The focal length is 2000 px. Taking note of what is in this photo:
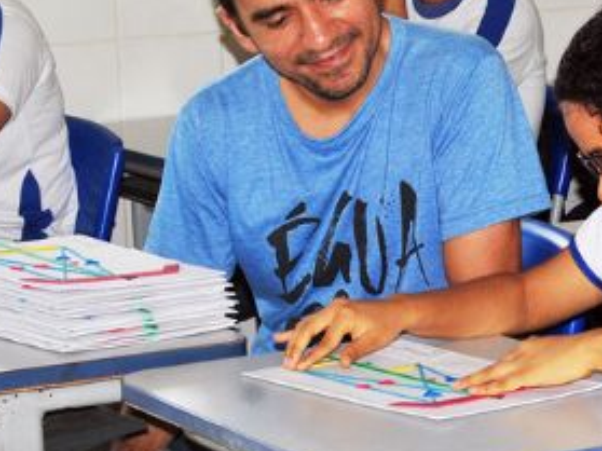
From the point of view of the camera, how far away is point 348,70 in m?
2.46

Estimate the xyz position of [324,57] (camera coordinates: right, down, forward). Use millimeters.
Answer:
(29, -206, 2447)

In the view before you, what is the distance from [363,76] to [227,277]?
1.00 feet

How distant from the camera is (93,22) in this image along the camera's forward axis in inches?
168

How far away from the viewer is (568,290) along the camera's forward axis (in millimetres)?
2302

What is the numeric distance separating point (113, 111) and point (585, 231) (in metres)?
2.17

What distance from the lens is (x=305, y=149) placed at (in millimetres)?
2528

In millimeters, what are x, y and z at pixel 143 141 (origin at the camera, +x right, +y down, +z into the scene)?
(-312, -167, 3983)

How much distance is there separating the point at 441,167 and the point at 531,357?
2.23ft

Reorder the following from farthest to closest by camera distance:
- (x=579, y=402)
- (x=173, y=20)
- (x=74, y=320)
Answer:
(x=173, y=20), (x=74, y=320), (x=579, y=402)

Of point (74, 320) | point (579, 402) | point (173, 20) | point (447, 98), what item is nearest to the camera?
point (579, 402)

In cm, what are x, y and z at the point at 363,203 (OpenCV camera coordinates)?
(8, -3, 251)

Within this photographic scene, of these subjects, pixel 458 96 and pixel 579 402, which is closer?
pixel 579 402

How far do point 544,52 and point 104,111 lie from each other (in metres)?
1.01

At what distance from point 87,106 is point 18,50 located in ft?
2.51

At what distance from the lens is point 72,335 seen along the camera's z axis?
211 centimetres

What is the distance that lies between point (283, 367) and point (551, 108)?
2357 mm

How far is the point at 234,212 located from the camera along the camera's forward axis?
8.43ft

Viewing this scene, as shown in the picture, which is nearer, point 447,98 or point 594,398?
point 594,398

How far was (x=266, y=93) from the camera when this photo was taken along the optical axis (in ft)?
8.46

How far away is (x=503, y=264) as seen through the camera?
2469 millimetres

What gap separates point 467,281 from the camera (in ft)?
7.76
